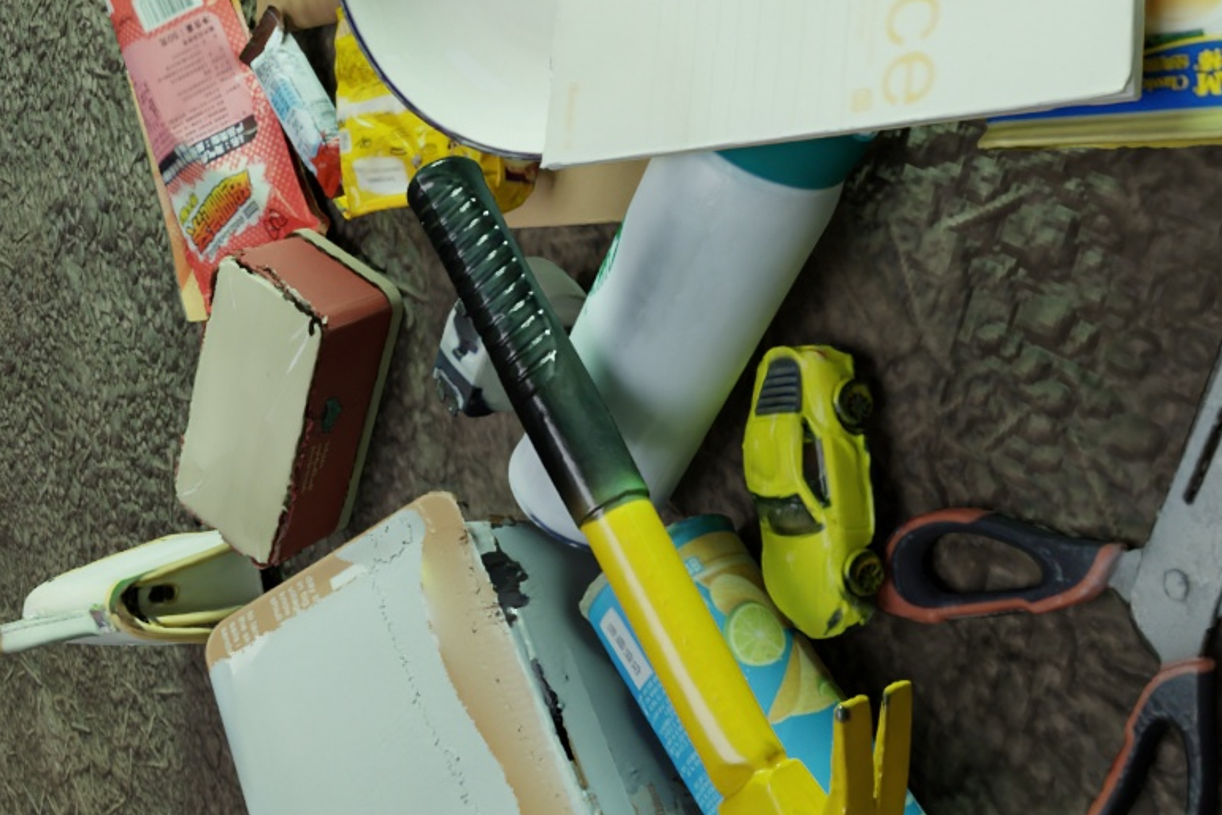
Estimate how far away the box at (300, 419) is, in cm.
78.2
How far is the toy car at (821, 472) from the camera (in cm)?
51.8
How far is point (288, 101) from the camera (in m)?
0.768
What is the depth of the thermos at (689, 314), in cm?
53.2
